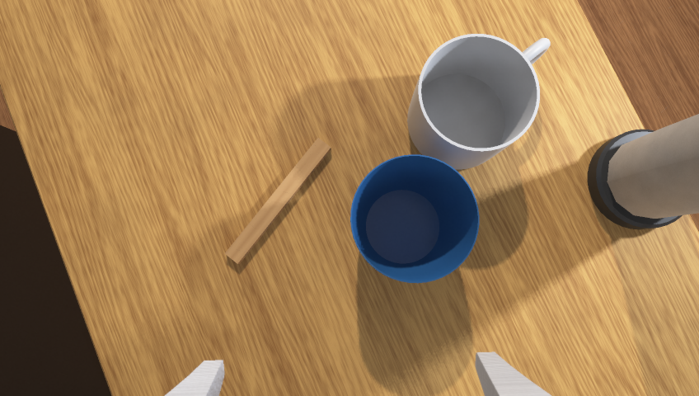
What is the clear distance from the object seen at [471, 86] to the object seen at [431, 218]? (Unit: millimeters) 17 mm.
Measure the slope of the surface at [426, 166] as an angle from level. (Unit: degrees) 86 deg.
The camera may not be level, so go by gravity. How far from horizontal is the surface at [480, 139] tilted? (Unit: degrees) 0 deg.
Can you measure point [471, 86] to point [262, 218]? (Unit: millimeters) 231 mm.
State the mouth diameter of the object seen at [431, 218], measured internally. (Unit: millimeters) 95 mm.
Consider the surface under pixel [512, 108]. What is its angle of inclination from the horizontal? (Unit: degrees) 89 deg.
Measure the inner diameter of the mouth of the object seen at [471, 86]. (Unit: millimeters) 91 mm.
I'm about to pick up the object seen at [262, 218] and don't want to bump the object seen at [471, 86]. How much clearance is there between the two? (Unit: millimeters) 74 mm.
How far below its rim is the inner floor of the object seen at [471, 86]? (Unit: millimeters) 78 mm.
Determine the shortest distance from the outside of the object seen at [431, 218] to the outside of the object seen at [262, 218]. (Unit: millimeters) 56 mm.
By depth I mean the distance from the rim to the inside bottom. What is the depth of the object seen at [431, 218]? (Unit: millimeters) 83 mm.
